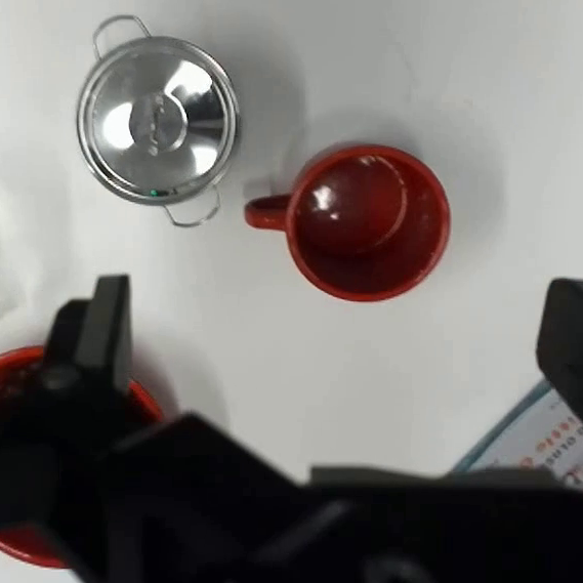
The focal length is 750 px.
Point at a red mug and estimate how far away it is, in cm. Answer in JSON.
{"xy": [367, 222], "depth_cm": 50.0}
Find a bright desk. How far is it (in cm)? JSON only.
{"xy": [518, 2], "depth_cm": 46.7}
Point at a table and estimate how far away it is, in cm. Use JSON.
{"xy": [457, 2], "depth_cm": 47.1}
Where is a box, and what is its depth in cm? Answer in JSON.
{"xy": [559, 438], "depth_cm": 45.5}
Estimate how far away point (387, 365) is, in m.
0.526
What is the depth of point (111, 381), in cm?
11.8
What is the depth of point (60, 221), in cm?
53.0
